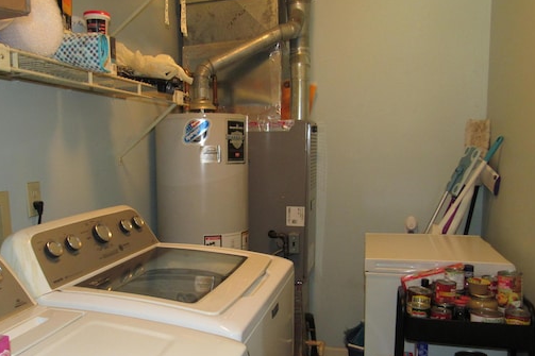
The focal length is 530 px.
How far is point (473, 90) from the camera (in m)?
2.82
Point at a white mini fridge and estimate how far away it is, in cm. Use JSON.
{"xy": [385, 311], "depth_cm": 215.6}
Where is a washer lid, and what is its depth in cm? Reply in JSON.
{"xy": [169, 273], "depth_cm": 173.6}
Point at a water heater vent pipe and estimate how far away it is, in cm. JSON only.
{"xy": [266, 40], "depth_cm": 271.6}
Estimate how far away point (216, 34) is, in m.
2.90
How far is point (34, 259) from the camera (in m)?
1.45
